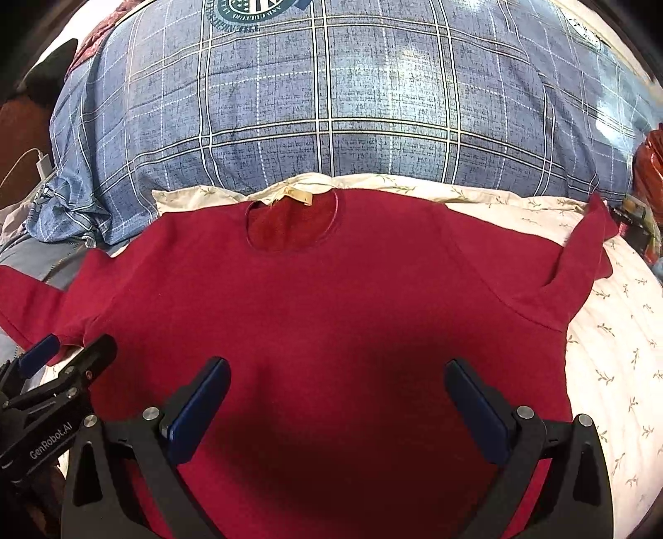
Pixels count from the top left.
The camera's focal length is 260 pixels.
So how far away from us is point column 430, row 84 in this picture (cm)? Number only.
21.1

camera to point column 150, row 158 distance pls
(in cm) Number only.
24.7

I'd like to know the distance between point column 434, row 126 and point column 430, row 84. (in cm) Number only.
5.4

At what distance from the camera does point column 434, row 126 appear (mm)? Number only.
238

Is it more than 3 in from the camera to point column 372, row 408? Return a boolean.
true

